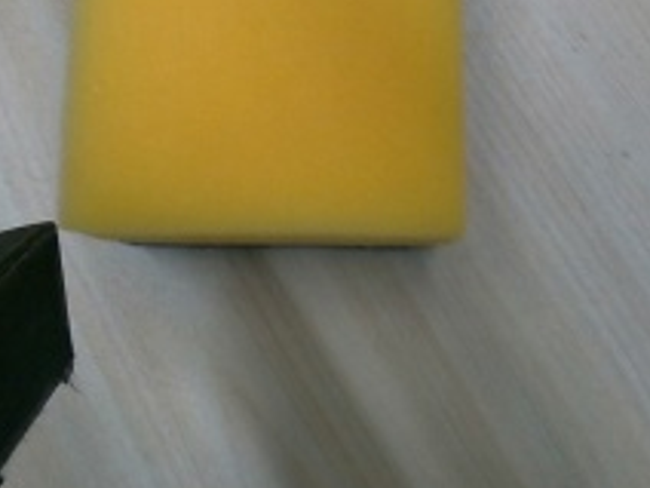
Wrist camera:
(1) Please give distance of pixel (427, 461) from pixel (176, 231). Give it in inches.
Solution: 2.9 inches
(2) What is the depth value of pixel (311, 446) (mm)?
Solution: 142 millimetres
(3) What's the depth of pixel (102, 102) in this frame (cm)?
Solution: 10.9 centimetres
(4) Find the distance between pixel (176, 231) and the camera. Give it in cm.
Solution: 10.9 centimetres
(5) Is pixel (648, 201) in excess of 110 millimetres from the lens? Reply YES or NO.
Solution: YES
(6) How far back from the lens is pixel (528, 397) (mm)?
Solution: 141 millimetres
